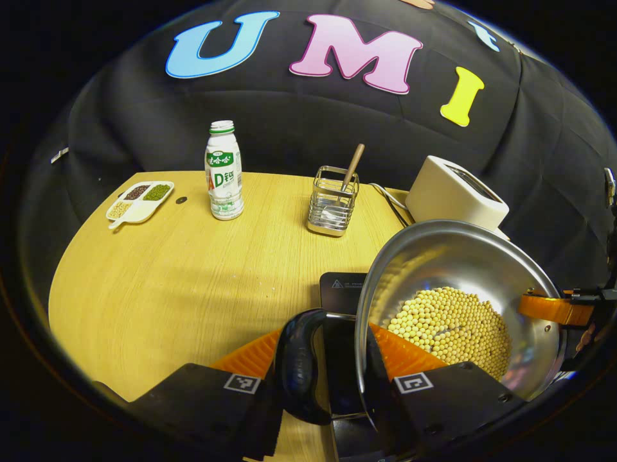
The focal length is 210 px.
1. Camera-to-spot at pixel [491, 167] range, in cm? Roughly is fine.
62
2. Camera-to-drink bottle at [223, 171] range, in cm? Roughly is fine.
31
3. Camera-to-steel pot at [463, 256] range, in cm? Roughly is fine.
19
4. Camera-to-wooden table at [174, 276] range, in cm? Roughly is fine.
26
